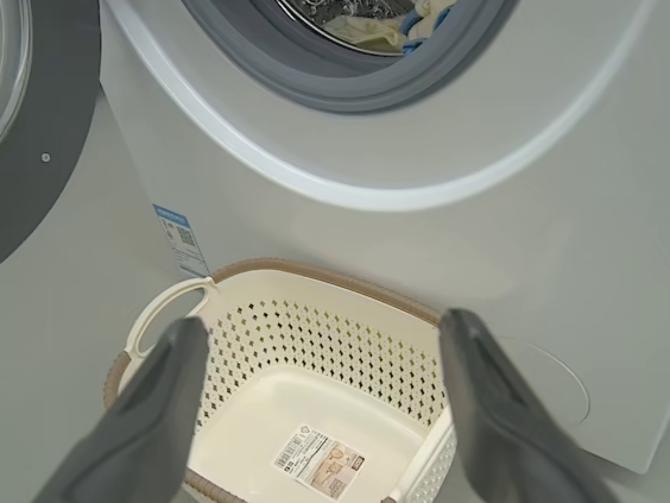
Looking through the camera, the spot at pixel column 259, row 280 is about 59.0 cm away.
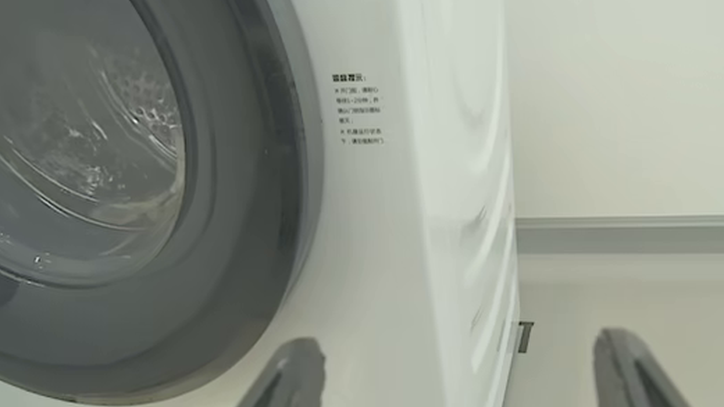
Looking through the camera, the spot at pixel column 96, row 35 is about 53.7 cm away.
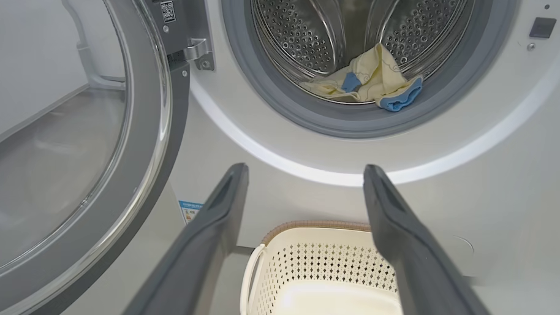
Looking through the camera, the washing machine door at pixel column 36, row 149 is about 23.9 cm away.
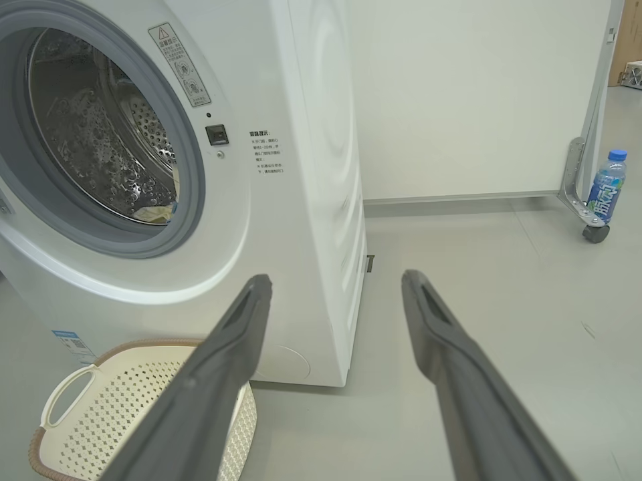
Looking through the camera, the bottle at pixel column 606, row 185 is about 84.1 cm away.
